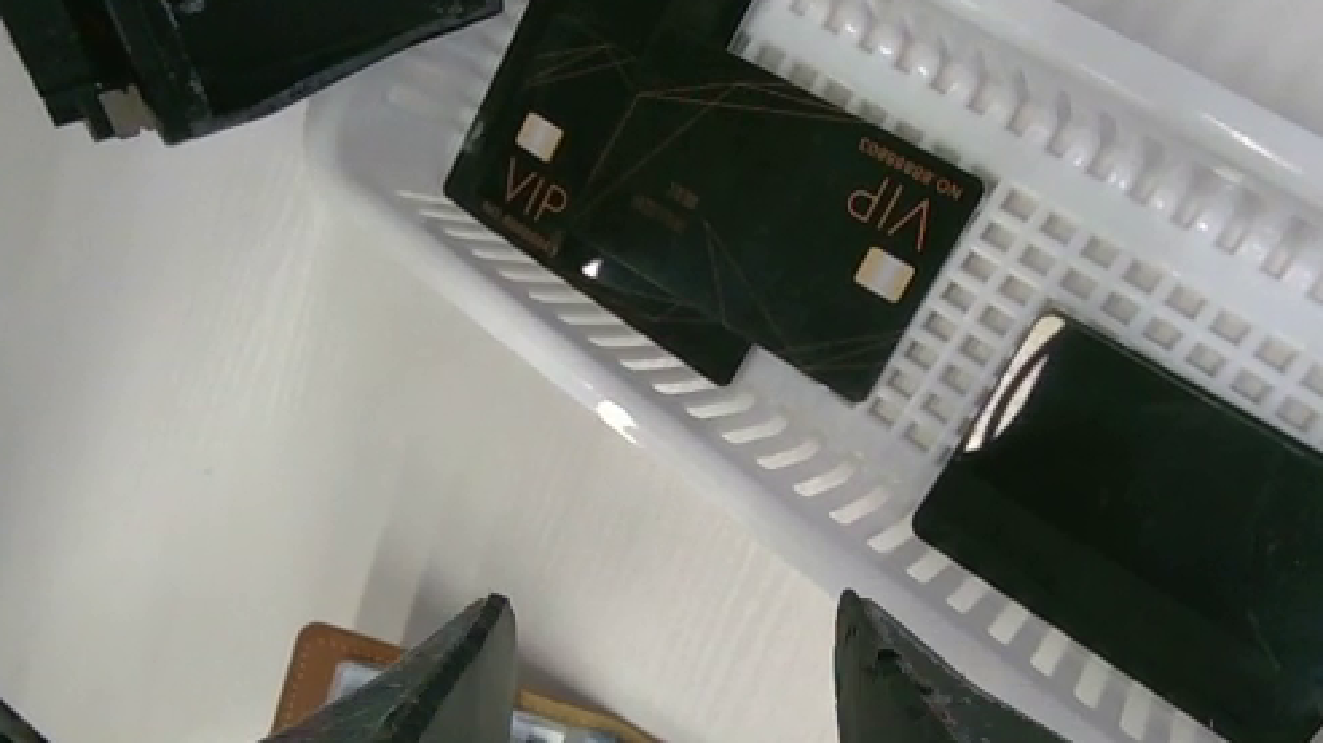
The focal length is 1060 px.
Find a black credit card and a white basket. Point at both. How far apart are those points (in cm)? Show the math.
Black credit card: at (1192, 543), depth ≈ 20.2 cm
White basket: at (1300, 282), depth ≈ 19.6 cm
Gap in the image plane ≈ 5.3 cm
Depth gap = 20.2 - 19.6 = 0.6 cm
Distance = sqrt(gap in the image plane^2 + depth gap^2) = sqrt(5.3^2 + 0.6^2) = 5.3 cm
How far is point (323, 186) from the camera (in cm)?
29.9
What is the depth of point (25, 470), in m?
0.37
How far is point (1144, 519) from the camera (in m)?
0.20
